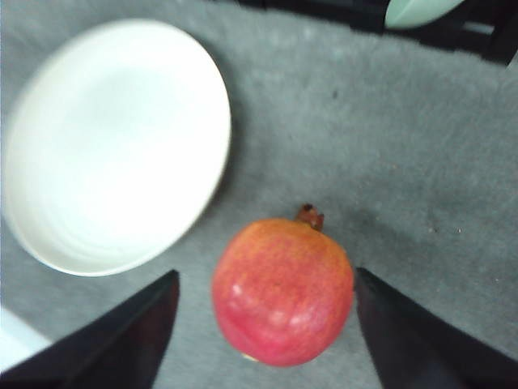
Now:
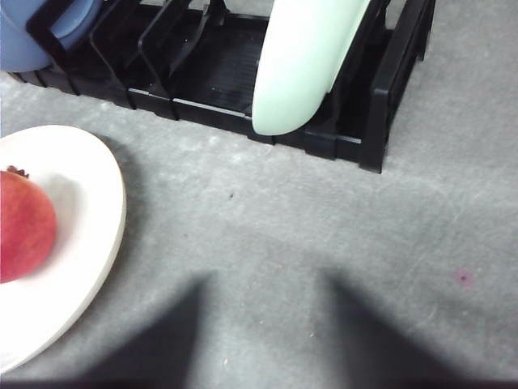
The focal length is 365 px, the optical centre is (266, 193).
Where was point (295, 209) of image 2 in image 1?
[409, 107]
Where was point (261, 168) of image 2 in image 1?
[367, 63]
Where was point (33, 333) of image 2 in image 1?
[157, 229]
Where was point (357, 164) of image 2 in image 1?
[479, 55]
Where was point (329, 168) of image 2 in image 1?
[447, 62]
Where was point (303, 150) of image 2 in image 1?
[416, 41]
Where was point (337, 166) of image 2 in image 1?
[457, 59]
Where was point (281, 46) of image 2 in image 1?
out of view
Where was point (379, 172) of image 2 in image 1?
[505, 64]
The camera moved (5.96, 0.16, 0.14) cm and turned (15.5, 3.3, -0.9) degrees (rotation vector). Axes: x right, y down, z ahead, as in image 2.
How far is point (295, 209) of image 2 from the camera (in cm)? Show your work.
Same point in image 1: (409, 107)
Lens distortion: small
Without the rotation = (409, 107) rotated by (-15.5, -3.3, 0.9) degrees = (382, 210)
Disparity in x = 382 - 295 = 87 px
Pixels from centre = 382 - 266 = 116 px
Depth = (focal length * move right - pixels from centre * move ahead) / disparity = (365 * 5.96 - 116 * 0.14) / 87 = (2175.4 - 16.24) / 87 = 2159.16 / 87 = 24.8 cm
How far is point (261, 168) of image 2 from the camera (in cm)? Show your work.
Same point in image 1: (367, 63)
Lens distortion: small
Without the rotation = (367, 63) rotated by (-15.5, -3.3, 0.9) degrees = (341, 169)
Disparity in x = 341 - 261 = 80 px
Pixels from centre = 341 - 266 = 75 px
Depth = (focal length * move right - pixels from centre * move ahead) / disparity = (365 * 5.96 - 75 * 0.14) / 80 = (2175.4 - 10.5) / 80 = 2164.9 / 80 = 27.1 cm
